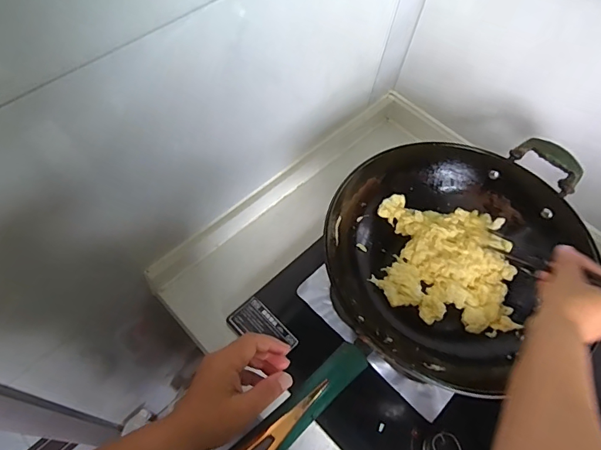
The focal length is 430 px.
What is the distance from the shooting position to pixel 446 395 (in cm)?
68.3

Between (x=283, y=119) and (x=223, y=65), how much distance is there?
0.218 meters

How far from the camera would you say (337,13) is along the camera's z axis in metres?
0.608

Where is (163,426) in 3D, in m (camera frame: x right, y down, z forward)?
(-0.125, 0.184, 0.386)

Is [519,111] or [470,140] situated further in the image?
[470,140]

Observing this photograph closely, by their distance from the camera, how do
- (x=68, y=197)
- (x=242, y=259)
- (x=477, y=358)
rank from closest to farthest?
(x=68, y=197) → (x=477, y=358) → (x=242, y=259)

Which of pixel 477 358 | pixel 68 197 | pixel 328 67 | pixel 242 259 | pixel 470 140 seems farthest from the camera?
pixel 470 140

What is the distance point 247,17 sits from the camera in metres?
0.469

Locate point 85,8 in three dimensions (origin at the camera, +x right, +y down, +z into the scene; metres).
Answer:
(-0.168, -0.170, 0.328)

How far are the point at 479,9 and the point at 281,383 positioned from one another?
26.90 inches

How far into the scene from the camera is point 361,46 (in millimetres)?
729

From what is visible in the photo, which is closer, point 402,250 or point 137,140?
point 137,140

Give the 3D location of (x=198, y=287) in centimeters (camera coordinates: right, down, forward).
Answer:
(-17.8, 10.9, 74.1)

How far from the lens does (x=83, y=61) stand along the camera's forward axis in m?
0.354

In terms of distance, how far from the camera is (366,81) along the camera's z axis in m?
0.844

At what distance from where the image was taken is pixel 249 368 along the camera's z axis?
0.479 meters

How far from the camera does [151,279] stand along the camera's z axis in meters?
0.708

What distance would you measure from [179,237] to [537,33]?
658 millimetres

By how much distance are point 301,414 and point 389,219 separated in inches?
14.70

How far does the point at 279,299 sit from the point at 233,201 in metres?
0.196

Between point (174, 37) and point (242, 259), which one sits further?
point (242, 259)

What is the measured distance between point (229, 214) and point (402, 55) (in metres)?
0.476

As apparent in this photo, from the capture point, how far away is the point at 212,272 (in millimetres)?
767
